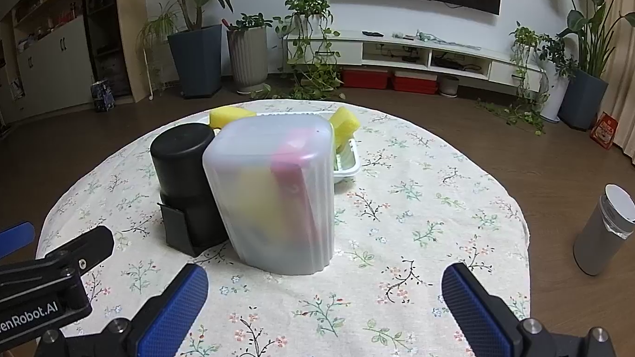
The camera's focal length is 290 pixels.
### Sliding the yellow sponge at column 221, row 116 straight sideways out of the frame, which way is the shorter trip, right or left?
Left

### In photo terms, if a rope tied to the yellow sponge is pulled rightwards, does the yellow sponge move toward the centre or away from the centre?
Toward the centre

